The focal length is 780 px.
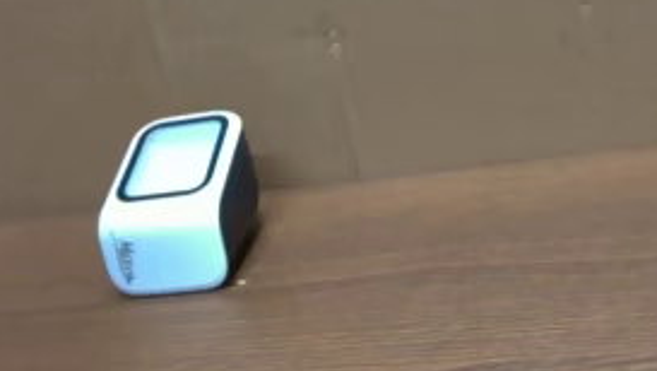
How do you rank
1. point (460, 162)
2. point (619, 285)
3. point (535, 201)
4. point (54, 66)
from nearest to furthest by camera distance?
point (619, 285), point (535, 201), point (460, 162), point (54, 66)

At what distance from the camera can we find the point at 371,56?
61.1cm

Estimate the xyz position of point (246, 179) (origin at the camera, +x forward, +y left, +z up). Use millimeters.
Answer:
(584, 59, 4)

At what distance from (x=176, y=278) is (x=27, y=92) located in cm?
27.2

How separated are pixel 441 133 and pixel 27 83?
0.362 meters

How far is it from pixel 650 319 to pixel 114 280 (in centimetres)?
35.0

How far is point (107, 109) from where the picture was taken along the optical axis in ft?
2.274

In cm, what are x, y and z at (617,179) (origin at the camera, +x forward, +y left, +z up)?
(54.9, -20.9, 0.4)

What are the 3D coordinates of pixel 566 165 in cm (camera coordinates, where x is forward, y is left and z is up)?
(58.8, -18.4, 1.6)

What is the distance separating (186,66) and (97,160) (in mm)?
134

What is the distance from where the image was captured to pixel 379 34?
1.974ft

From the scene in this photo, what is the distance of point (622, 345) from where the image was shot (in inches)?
15.14

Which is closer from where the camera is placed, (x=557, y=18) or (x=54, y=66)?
(x=557, y=18)

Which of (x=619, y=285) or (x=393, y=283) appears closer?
(x=619, y=285)

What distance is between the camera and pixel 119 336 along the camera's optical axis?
1.682ft

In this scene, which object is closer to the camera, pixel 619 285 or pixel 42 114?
pixel 619 285

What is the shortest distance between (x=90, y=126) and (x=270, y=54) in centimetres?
18.6

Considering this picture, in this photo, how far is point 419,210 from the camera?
0.578 m

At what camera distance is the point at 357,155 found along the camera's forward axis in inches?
25.65

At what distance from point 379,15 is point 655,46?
0.206m

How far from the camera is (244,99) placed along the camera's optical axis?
0.655 metres

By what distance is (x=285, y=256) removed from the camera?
0.562m

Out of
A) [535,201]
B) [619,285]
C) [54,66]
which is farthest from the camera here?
[54,66]
